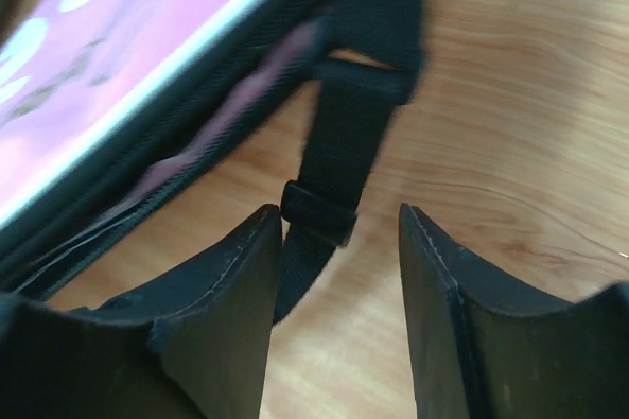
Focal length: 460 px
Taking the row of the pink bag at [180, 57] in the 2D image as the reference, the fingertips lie below it.
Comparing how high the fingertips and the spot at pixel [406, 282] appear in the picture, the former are higher.
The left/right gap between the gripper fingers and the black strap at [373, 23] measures 1.3 cm to the right.
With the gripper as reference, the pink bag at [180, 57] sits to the left.
